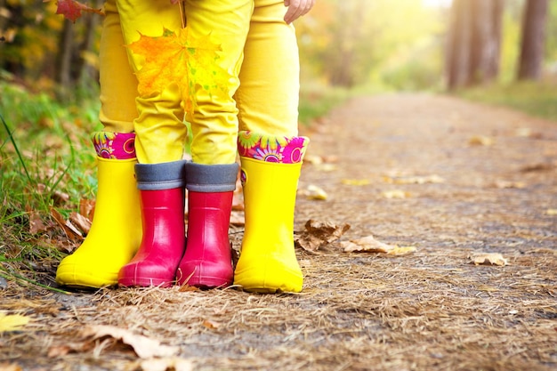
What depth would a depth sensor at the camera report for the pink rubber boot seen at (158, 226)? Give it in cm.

168

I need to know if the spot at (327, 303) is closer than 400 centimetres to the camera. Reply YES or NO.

YES

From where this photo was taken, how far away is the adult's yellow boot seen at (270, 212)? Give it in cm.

172

